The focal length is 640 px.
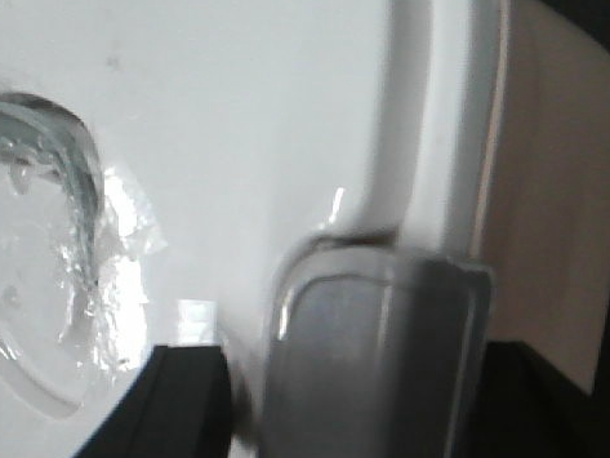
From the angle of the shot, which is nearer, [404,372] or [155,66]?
[404,372]

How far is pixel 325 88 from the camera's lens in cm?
9.9

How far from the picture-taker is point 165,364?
9.9 centimetres

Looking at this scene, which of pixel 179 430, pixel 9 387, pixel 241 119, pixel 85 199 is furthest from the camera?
pixel 9 387

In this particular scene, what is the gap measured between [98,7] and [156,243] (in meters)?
0.060

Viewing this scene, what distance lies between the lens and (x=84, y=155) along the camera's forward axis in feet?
0.533

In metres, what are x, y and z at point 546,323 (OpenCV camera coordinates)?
(0.054, 0.021, 0.142)

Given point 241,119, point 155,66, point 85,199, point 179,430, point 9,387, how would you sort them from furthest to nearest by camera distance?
point 9,387
point 85,199
point 155,66
point 241,119
point 179,430

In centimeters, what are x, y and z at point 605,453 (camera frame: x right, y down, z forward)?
(3.5, 2.6, 7.5)

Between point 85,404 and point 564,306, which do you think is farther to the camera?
point 85,404

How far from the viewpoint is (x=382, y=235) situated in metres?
0.096

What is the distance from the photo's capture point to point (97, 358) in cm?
17.1

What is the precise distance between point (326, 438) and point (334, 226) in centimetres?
3.2

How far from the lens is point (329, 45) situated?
98 mm

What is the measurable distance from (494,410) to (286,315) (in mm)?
36

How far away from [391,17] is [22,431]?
18.7cm

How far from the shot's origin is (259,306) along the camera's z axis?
0.115 meters

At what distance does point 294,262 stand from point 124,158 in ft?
0.207

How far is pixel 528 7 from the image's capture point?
0.111 m

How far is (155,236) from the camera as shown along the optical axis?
14.3 cm

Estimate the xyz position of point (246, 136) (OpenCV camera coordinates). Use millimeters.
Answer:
(-10, -17, 115)
